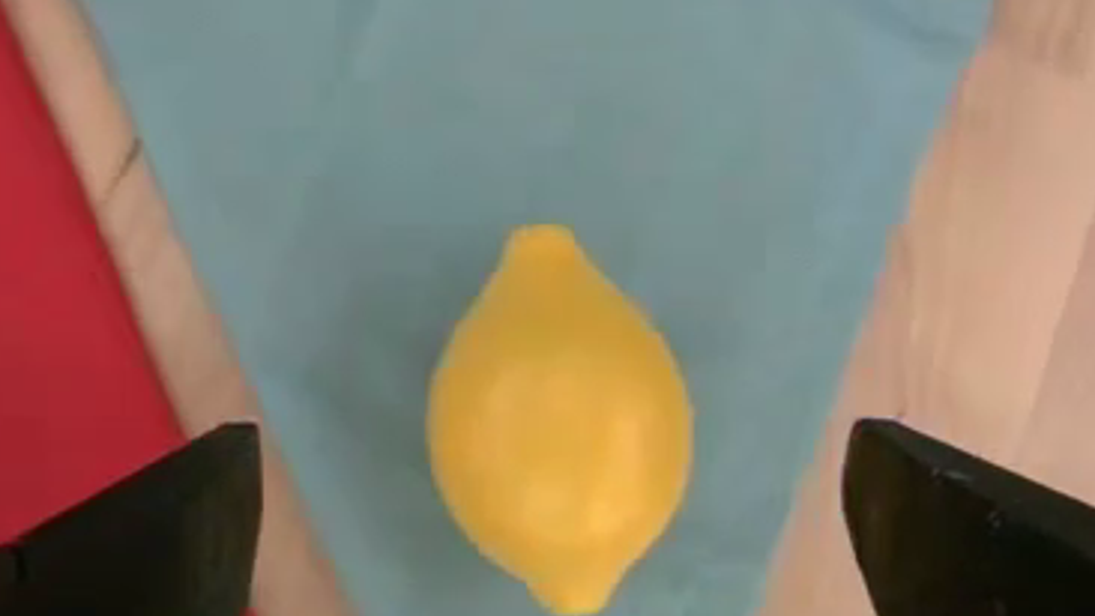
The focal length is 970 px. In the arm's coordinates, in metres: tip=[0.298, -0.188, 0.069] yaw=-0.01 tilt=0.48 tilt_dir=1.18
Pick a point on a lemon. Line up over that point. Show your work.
Lemon: at (560, 420)
Spot straight below the gripper: (456, 442)
Error right in the picture: about 0.015 m
Error up in the picture: about 0.003 m
Picture right, in the arm's axes = (cos(yaw), sin(yaw)) = (cos(-0.01), sin(-0.01)) = (1.000, -0.010)
Picture up, in the arm's axes = (-sin(yaw), cos(yaw)) = (0.010, 1.000)
Move = error right * picture right + error up * picture up = 0.015 * (1.000, -0.010) + 0.003 * (0.010, 1.000) = (0.015, 0.003) m
Goal = tip + move = (0.298, -0.188) + (0.015, 0.003) = (0.313, -0.185) m
Length of the move = sqrt(0.015^2 + 0.003^2) = 0.015 m
Lined up before moving (within 0.02 m)? 0.015 < 0.02, so yes
